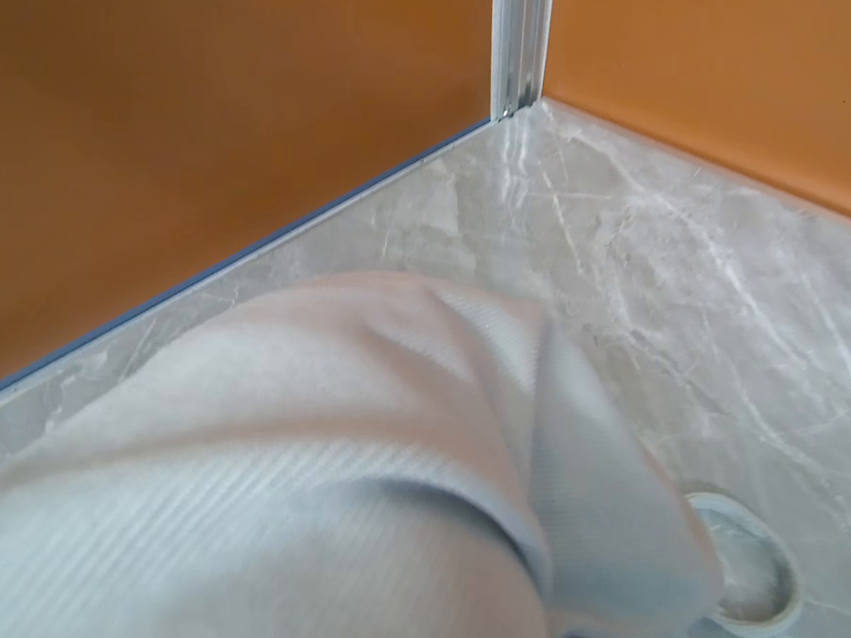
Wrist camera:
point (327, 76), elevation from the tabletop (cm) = 6.1
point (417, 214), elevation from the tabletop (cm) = 0.0
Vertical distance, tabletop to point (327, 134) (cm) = 1.7
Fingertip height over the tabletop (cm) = 11.3
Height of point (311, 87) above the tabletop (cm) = 5.8
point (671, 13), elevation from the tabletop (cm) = 8.0
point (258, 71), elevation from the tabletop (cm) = 8.1
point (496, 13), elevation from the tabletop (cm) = 6.2
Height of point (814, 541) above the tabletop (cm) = 0.0
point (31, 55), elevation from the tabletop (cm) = 12.6
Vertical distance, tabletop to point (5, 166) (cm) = 7.9
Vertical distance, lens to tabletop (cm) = 21.5
